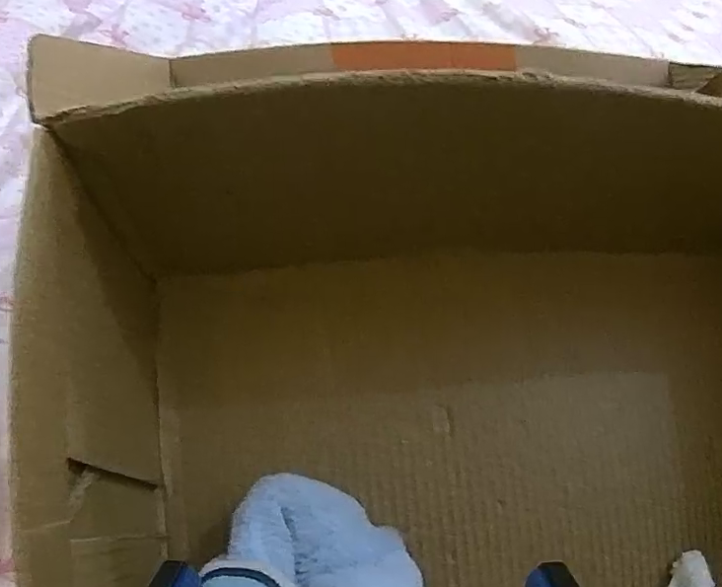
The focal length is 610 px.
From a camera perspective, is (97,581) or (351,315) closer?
(97,581)

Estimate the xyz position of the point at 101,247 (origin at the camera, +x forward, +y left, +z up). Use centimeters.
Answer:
(16.9, 7.7, 1.6)

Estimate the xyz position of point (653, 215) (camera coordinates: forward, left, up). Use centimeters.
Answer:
(21.1, -10.9, 3.3)

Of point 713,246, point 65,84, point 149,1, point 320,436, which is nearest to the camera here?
point 65,84

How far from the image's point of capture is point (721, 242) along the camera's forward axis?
0.757ft

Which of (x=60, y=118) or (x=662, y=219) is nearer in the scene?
(x=60, y=118)

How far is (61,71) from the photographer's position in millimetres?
154

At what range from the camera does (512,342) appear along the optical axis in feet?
0.739

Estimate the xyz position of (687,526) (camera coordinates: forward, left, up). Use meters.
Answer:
(0.200, -0.129, -0.086)

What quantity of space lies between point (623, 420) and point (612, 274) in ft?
0.200

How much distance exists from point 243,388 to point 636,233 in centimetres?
16.4

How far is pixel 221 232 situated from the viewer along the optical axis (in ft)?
0.661

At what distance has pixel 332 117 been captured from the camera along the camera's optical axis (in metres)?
0.151

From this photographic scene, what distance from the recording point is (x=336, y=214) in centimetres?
19.9

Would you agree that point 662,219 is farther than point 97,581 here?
Yes

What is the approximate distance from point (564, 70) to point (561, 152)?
0.176 meters

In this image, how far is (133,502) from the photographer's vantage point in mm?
169

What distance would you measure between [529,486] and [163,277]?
0.519 feet

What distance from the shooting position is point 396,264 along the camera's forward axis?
0.234 m

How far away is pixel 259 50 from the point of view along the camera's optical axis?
303mm

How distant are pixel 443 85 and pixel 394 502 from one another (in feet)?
0.450

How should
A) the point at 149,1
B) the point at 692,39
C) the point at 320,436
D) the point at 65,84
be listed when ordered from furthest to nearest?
1. the point at 692,39
2. the point at 149,1
3. the point at 320,436
4. the point at 65,84

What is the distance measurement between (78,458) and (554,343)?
17.3 cm
